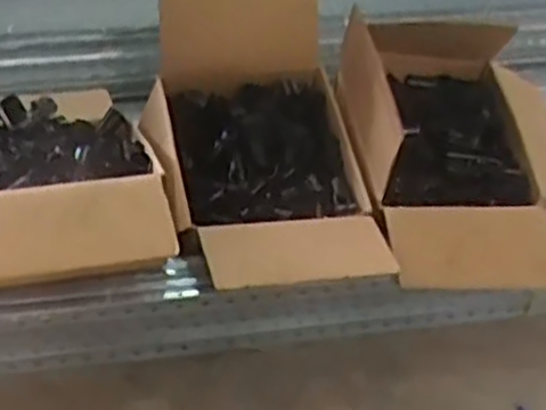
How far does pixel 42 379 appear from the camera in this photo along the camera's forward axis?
3.928 feet

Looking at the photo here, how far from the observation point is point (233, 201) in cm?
130.5

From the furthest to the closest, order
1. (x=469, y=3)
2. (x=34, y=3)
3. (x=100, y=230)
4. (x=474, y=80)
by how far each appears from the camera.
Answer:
(x=469, y=3) → (x=34, y=3) → (x=474, y=80) → (x=100, y=230)

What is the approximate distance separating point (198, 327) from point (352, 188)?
31.0 centimetres

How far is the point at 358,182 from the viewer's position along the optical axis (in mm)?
1289

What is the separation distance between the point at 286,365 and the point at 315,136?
0.350 meters

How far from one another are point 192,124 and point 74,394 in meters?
0.431

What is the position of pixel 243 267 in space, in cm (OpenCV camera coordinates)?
(-3.9, 8.3, 113.5)

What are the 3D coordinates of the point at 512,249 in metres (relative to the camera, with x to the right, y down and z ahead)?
(0.354, 0.067, 1.285)

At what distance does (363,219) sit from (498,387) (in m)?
0.324

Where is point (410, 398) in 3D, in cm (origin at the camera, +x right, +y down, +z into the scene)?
(19.8, 27.8, 123.1)

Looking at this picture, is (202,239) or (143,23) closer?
(202,239)

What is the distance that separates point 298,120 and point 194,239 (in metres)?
0.294

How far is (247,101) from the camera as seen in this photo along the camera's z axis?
4.536 feet

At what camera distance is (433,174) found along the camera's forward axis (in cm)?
134.5

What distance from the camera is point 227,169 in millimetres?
1287

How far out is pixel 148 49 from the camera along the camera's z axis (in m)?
1.606

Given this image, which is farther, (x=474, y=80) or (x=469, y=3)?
(x=469, y=3)

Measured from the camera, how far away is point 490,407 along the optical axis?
123.7 centimetres

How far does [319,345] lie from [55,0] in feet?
2.849

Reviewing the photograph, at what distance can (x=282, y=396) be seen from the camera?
1.223 metres

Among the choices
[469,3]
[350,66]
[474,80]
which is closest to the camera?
[350,66]
